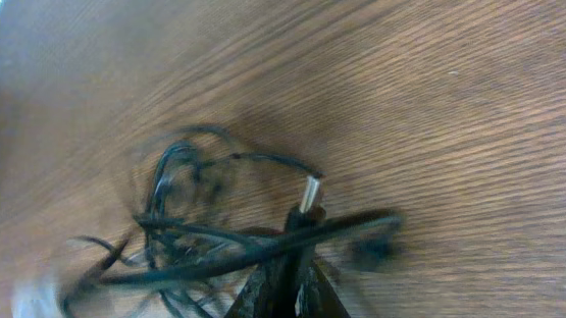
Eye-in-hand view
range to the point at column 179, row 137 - 23.5 cm
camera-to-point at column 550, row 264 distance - 10.5 cm
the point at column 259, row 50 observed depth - 19.6 cm
